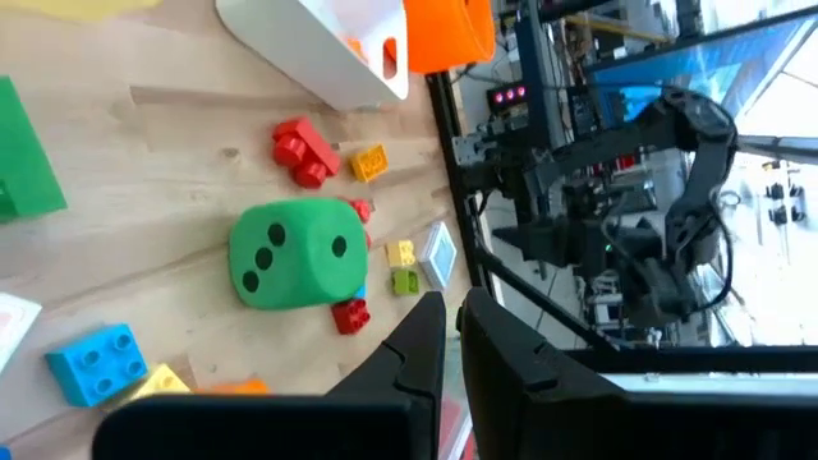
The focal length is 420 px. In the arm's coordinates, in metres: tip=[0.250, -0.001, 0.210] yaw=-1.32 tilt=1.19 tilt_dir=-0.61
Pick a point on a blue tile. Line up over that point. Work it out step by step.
Blue tile: at (97, 364)
Going straight down, the gripper lands at: (43, 333)
Offset right in the picture ≈ 0.019 m
Offset up in the picture ≈ -0.015 m
Picture right, in the arm's axes = (cos(yaw), sin(yaw)) = (cos(-1.32), sin(-1.32)) = (0.248, -0.969)
Picture up, in the arm's axes = (-sin(yaw), cos(yaw)) = (0.969, 0.248)
Move = offset right × picture right + offset up × picture up = 0.019 × (0.248, -0.969) + (-0.015) × (0.969, 0.248) = (-0.010, -0.022) m
New position = tip + move = (0.250, -0.001) + (-0.010, -0.022) = (0.240, -0.023) m
Distance to move = √((-0.010)² + (-0.022)²) = 0.024 m
Lined up before moving (within 0.02 m)? 0.024 ≥ 0.02, so no
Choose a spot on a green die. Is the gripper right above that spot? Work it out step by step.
Green die: at (299, 256)
Going straight down, the gripper lands at: (43, 333)
Offset right in the picture ≈ 0.104 m
Offset up in the picture ≈ 0.056 m
Picture right, in the arm's axes = (cos(yaw), sin(yaw)) = (cos(-1.32), sin(-1.32)) = (0.248, -0.969)
Picture up, in the arm's axes = (-sin(yaw), cos(yaw)) = (0.969, 0.248)
Move = offset right × picture right + offset up × picture up = 0.104 × (0.248, -0.969) + 0.056 × (0.969, 0.248) = (0.080, -0.087) m
New position = tip + move = (0.250, -0.001) + (0.080, -0.087) = (0.330, -0.088) m
Distance to move = √(0.080² + (-0.087)²) = 0.118 m
Lined up (within 0.02 m)? 0.118 ≥ 0.02, so no
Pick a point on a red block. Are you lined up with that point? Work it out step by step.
Red block: at (350, 313)
Going straight down, the gripper lands at: (43, 333)
Offset right in the picture ≈ 0.239 m
Offset up in the picture ≈ 0.034 m
Picture right, in the arm's axes = (cos(yaw), sin(yaw)) = (cos(-1.32), sin(-1.32)) = (0.248, -0.969)
Picture up, in the arm's axes = (-sin(yaw), cos(yaw)) = (0.969, 0.248)
Move = offset right × picture right + offset up × picture up = 0.239 × (0.248, -0.969) + 0.034 × (0.969, 0.248) = (0.092, -0.223) m
New position = tip + move = (0.250, -0.001) + (0.092, -0.223) = (0.342, -0.224) m
Distance to move = √(0.092² + (-0.223)²) = 0.241 m
Lined up (within 0.02 m)? 0.241 ≥ 0.02, so no
